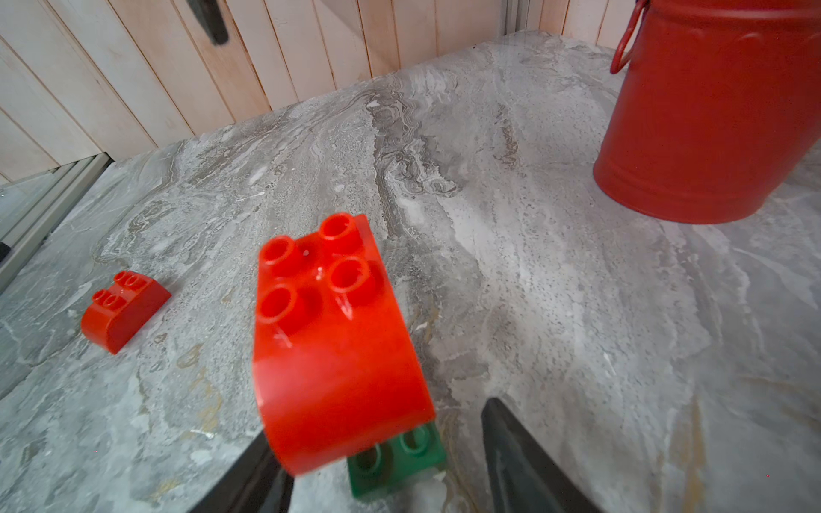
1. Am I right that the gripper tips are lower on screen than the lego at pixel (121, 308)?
yes
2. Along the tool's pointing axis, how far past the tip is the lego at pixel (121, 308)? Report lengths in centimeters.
around 9.6 cm
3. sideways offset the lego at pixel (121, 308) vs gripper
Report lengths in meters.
left by 0.189 m
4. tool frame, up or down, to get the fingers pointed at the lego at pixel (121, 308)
down
